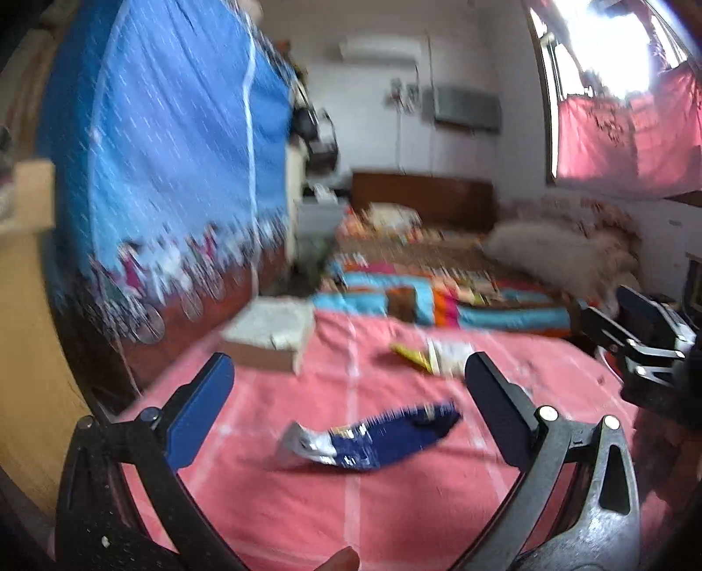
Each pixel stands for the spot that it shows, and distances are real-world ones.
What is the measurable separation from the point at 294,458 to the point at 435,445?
0.107 meters

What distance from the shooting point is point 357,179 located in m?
2.361

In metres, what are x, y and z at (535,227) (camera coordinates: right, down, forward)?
(0.942, -0.264, 1.091)

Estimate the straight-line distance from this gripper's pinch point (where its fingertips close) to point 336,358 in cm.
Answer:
17.1

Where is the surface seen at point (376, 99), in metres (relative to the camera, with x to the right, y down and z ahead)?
(0.289, -1.750, 2.186)

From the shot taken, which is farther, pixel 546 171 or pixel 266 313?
pixel 546 171

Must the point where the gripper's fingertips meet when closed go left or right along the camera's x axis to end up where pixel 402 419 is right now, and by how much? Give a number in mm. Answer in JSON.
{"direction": "right", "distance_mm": 45}

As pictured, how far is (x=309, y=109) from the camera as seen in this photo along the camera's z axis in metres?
1.653

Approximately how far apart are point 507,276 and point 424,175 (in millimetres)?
1593

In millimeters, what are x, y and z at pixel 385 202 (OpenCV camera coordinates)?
(352, -710, 2375)

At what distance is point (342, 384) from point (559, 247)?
1118 millimetres

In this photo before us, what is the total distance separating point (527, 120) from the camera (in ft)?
5.193

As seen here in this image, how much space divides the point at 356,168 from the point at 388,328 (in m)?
2.327

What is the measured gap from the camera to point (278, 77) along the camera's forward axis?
125.1 cm

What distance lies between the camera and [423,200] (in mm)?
2369

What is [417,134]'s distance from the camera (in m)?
2.271

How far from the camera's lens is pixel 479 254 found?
146.6 cm

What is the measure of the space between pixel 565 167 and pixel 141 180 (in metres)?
2.169

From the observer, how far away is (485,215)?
2371mm

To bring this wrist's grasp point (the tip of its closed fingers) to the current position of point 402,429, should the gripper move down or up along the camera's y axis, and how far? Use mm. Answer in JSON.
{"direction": "down", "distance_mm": 81}

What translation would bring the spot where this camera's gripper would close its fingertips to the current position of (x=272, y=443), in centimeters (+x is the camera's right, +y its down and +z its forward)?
(-5.5, 8.7, 4.0)

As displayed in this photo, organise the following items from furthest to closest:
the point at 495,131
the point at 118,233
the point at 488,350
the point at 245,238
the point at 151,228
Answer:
the point at 495,131
the point at 245,238
the point at 151,228
the point at 118,233
the point at 488,350

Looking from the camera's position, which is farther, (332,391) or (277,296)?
(277,296)

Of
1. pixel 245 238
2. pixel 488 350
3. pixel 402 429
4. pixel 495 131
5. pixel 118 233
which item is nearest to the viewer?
pixel 402 429

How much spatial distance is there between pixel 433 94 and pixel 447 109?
0.776 feet

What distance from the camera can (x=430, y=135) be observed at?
2.260 metres
